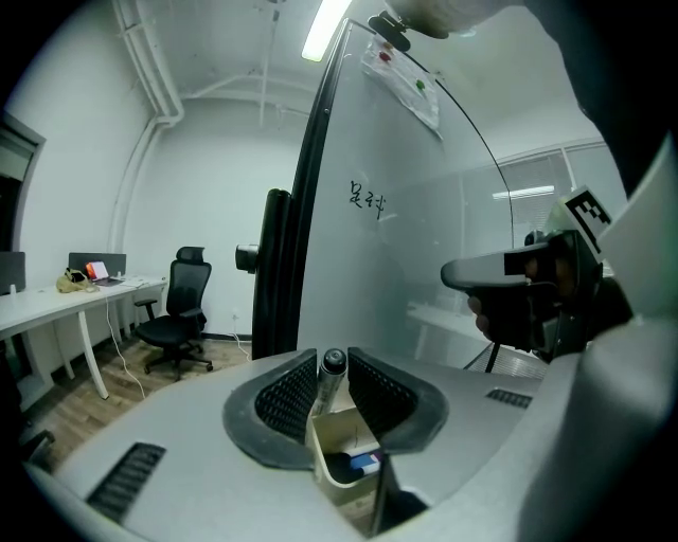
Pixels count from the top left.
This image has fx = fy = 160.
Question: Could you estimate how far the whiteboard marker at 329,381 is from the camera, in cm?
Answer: 9.8 centimetres

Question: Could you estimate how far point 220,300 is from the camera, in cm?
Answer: 159.3 centimetres

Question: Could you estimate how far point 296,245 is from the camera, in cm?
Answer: 12.7 centimetres

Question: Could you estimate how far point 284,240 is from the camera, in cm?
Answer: 11.9 centimetres

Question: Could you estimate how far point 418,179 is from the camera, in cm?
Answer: 20.0 centimetres

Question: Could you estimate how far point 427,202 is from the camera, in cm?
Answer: 21.1 centimetres

